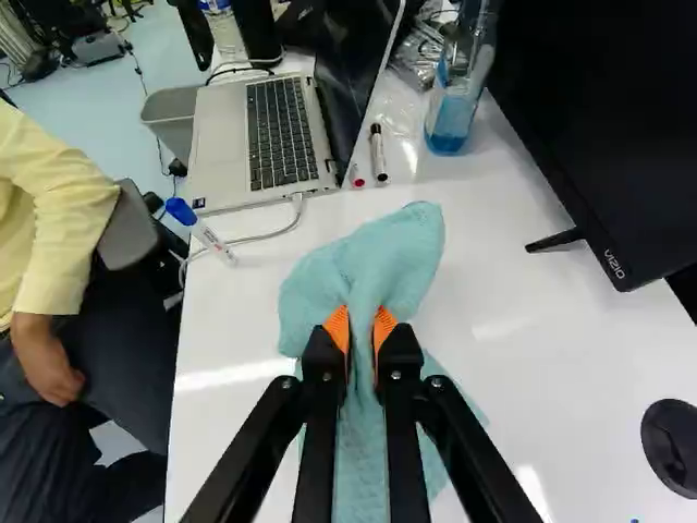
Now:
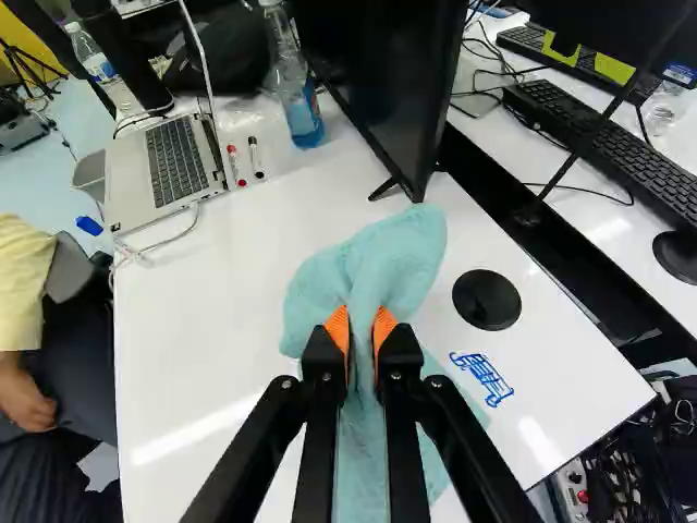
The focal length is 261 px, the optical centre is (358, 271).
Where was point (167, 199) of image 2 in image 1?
[265, 183]
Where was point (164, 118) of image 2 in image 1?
[271, 74]
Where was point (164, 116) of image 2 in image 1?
[271, 71]
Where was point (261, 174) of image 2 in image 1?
[385, 177]
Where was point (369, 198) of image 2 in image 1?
[528, 247]
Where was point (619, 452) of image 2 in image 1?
out of view
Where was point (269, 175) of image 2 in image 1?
[393, 180]
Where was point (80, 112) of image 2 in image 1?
[158, 42]
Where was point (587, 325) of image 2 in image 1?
out of view
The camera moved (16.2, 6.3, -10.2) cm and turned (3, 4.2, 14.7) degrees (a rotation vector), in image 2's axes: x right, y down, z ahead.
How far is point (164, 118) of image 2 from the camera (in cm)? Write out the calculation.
Match in image 1: (271, 74)
Lens distortion: small
Without the rotation = (271, 74) rotated by (-3, -4.2, -14.7) degrees = (207, 119)
Disparity in x = 207 - 164 = 43 px
Pixels from centre = 207 - 358 = -151 px
Depth = (focal length * move right - pixels from centre * move ahead) / disparity = (261 * 16.2 - (-151) * (-10.2)) / 43 = (4228.2 - 1540.2) / 43 = 2688 / 43 = 62.5 cm
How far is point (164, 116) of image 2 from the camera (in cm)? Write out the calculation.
Match in image 1: (271, 71)
Lens distortion: small
Without the rotation = (271, 71) rotated by (-3, -4.2, -14.7) degrees = (206, 116)
Disparity in x = 206 - 164 = 42 px
Pixels from centre = 206 - 358 = -152 px
Depth = (focal length * move right - pixels from centre * move ahead) / disparity = (261 * 16.2 - (-152) * (-10.2)) / 42 = (4228.2 - 1550.4) / 42 = 2677.8 / 42 = 63.8 cm
